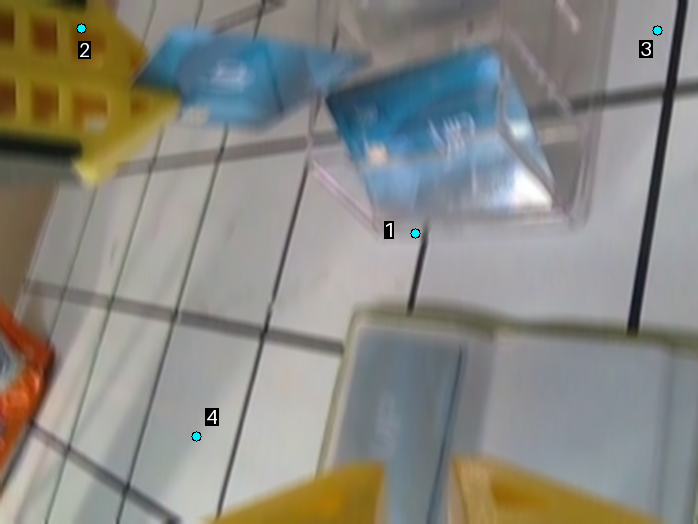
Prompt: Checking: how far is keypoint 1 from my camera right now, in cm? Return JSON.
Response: {"answer_cm": 31.5}

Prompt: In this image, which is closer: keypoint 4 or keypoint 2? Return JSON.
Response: {"answer": "keypoint 2"}

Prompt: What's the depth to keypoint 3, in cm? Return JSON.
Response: {"answer_cm": 24.8}

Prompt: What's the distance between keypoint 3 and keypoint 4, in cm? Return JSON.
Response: {"answer_cm": 29.1}

